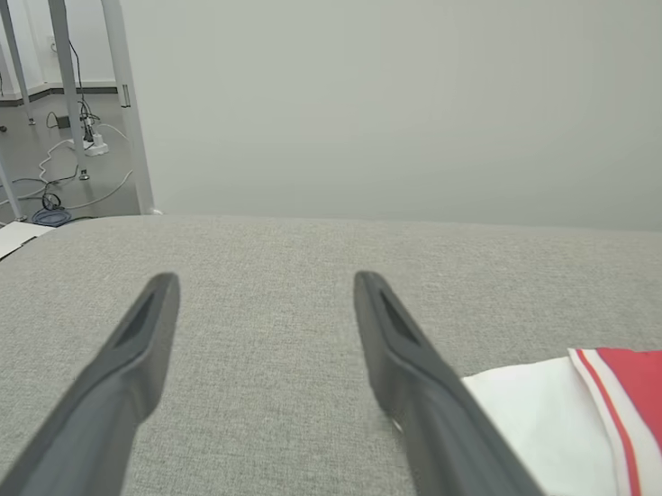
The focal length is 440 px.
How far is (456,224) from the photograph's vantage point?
474mm

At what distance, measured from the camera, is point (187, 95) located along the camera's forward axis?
0.65m

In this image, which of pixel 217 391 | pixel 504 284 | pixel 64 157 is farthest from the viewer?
pixel 64 157

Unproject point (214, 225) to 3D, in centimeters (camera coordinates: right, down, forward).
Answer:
(-12.3, -2.5, 45.4)

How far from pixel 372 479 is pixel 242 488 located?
0.06 metres

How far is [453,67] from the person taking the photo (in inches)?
24.66

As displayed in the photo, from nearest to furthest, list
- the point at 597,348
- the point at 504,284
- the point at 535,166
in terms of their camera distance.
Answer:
the point at 597,348 < the point at 504,284 < the point at 535,166

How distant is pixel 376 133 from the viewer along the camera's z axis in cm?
67.3

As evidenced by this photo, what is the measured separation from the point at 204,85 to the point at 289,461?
0.57m

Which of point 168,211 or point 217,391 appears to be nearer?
point 217,391

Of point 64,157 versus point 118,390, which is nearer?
point 118,390

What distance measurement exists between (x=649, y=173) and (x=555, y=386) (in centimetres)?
56.7

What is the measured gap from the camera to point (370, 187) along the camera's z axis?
71.7 centimetres

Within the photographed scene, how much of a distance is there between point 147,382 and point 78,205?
150.8 centimetres

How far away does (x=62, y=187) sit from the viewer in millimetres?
1469

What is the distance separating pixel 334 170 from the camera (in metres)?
0.70

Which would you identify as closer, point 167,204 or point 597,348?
point 597,348

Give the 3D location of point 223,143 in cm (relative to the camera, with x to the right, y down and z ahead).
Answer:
(-16.9, -16.7, 68.2)

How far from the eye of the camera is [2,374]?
252 mm

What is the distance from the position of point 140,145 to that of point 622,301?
652mm

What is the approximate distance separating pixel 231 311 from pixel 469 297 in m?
0.18

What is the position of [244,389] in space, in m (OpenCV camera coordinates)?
(-0.051, 0.085, 0.257)

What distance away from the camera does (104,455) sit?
0.06 m
